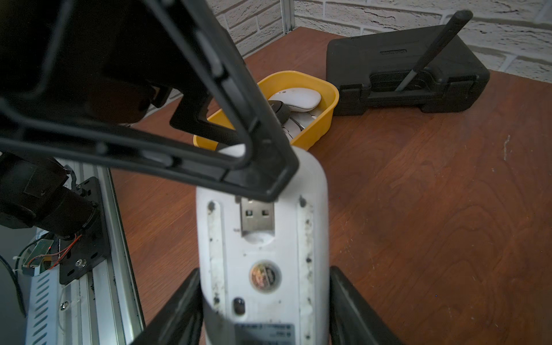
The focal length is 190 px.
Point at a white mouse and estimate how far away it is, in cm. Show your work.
Position in the image: (302, 98)
Opposite edges: (270, 97), (319, 101)
Span in the image = √((319 − 270)² + (101 − 97)²) = 49 px
Actual span ≈ 9.5 cm
Depth = focal length × actual span / span in the image = 190 × 9.5 / 49 = 36.8 cm
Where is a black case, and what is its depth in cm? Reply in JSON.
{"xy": [369, 62], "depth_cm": 36.3}
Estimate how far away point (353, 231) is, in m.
0.253
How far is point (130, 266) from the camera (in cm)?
28.9
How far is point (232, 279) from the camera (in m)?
0.069
